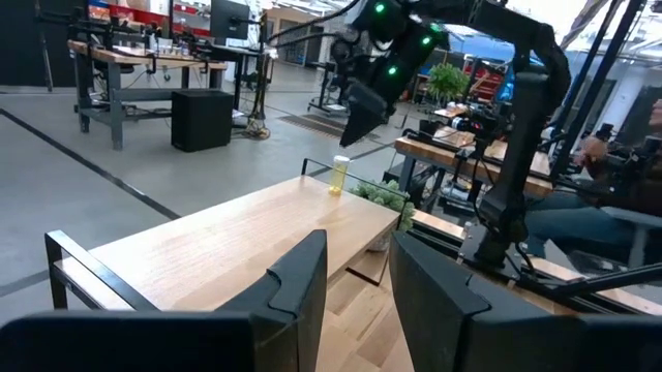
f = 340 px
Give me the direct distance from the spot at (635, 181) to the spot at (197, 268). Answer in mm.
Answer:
1901 mm.
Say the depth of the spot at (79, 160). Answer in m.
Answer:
2.65 m.
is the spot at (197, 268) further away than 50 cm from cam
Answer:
No.
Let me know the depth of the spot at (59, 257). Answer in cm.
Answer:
31 cm.
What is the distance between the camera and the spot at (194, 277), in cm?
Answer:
33 cm.
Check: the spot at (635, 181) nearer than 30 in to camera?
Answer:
No.
